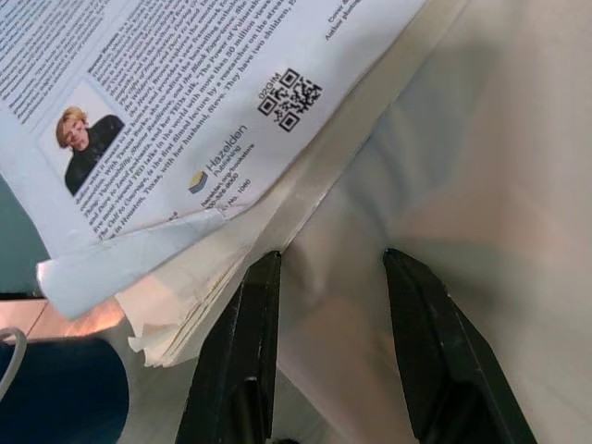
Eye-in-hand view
Prompt: Camera distance of the spot at pixel (x=205, y=106)?
Response: 11 cm

Prompt: So how far is the spot at pixel (x=325, y=80) from the spot at pixel (x=507, y=409)?
Response: 9 cm

Prompt: Can you tell how far the spot at pixel (x=359, y=107) is from the camera?
Response: 10 cm

